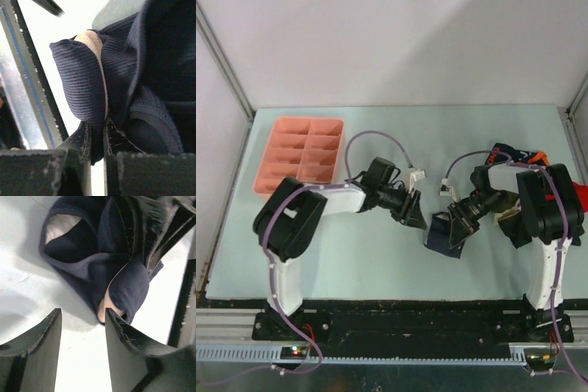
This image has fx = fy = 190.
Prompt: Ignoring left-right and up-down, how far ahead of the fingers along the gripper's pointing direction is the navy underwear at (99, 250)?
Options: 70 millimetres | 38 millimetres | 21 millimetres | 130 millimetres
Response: 70 millimetres

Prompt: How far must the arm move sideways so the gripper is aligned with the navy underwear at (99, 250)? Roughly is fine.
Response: 16 millimetres to the right

